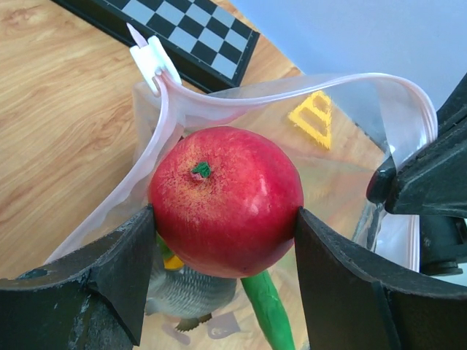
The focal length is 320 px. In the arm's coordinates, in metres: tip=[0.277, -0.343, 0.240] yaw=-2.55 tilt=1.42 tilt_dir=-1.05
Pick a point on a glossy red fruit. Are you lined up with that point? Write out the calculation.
Glossy red fruit: at (227, 193)
Spot straight below the gripper: (226, 214)
Gap right in the image ≈ -0.009 m
Gap up in the image ≈ -0.001 m
Image right, in the arm's axes = (cos(yaw), sin(yaw)) = (cos(-2.55), sin(-2.55)) = (-0.830, -0.558)
Image up, in the arm's axes = (-sin(yaw), cos(yaw)) = (0.558, -0.830)
Move = gap right × image right + gap up × image up = -0.009 × (-0.830, -0.558) + (-0.001) × (0.558, -0.830) = (0.007, 0.006) m
New position = tip + move = (0.277, -0.343) + (0.007, 0.006) = (0.284, -0.337) m
Distance to move = √(0.007² + 0.006²) = 0.009 m
Lined up (within 0.02 m)? 0.009 < 0.02, so yes
